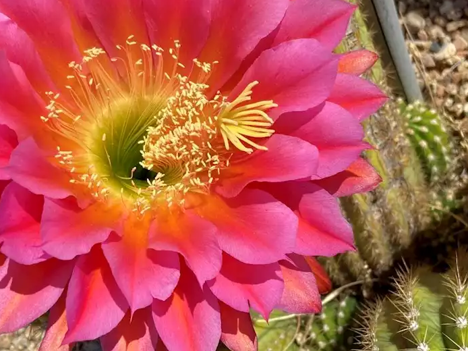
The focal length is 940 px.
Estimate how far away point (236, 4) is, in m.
0.28
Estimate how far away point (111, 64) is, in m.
0.31
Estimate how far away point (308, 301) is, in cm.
28.8
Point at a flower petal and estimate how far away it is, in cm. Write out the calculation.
Pixel: (291, 76)
Endpoints: (232, 92), (337, 64)
Apparent size = √((337 − 232)² + (92 − 64)²) = 109 px
Physical size ≈ 3.2 cm
Distance from the camera = focal length × physical size ÷ apparent size = 940 × 3.2 ÷ 109 = 27.6 cm
